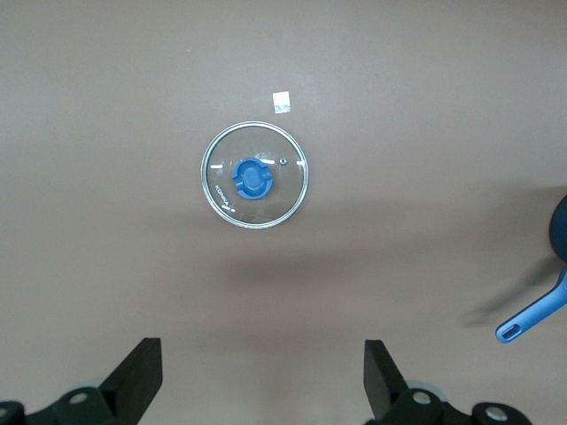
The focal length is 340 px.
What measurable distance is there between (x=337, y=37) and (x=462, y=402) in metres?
0.687

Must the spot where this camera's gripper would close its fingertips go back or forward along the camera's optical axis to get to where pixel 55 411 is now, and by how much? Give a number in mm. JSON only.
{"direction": "back", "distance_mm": 65}

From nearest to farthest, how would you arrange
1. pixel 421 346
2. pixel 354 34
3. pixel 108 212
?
pixel 354 34 < pixel 108 212 < pixel 421 346

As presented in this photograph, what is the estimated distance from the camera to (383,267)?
0.590 metres

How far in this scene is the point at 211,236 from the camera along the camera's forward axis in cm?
57.8

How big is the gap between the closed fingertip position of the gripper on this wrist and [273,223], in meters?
0.403

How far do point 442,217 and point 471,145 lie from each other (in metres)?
0.123

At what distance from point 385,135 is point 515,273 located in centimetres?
33.5

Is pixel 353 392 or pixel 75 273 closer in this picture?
pixel 75 273

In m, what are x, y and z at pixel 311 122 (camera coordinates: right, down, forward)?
(0.039, -0.147, 0.539)

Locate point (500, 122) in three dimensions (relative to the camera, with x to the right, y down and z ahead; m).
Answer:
(0.340, -0.149, 0.540)

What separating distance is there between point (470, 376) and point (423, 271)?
0.234 m

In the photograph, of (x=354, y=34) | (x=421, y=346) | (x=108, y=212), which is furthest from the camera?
(x=421, y=346)

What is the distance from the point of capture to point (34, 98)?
531mm

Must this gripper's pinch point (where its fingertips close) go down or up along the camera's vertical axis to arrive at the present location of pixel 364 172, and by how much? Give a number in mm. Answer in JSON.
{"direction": "up", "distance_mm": 134}

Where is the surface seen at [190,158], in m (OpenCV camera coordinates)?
(-0.154, -0.092, 0.551)

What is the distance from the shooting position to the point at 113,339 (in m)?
0.617

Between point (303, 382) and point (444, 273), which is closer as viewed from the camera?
point (444, 273)

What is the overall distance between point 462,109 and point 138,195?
21.17 inches

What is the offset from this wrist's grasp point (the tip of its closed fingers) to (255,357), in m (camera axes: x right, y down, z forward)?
(-0.046, 0.195, 0.461)

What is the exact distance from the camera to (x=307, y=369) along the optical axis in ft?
2.069

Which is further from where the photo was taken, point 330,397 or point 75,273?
point 330,397

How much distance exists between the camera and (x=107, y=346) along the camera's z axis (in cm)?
62.0

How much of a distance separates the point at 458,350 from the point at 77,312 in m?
0.691

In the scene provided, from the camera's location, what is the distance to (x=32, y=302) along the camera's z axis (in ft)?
1.976

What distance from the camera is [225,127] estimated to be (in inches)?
21.28

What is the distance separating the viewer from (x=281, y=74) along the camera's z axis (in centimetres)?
52.4
